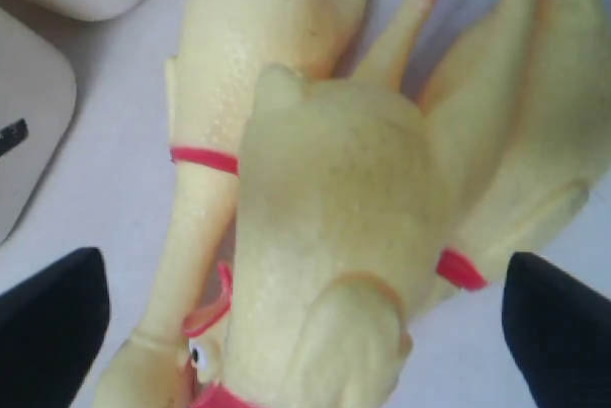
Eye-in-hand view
Q: Please estimate the fingertips' distance from the topmost chicken at [335, 206]. Tell me briefly.
A: 3.2 cm from the fingertips.
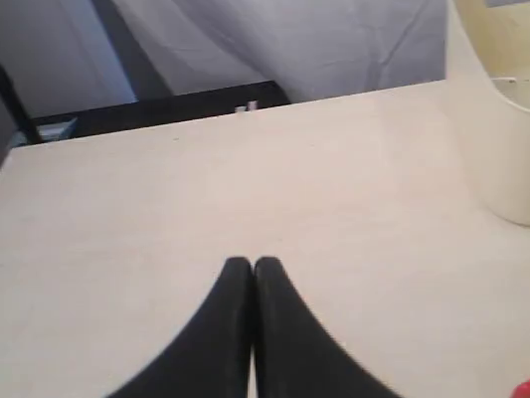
Q: Please estimate the fingertips' distance from the cream bin at [514, 142]. Tell me briefly.
A: 33.3 cm from the fingertips.
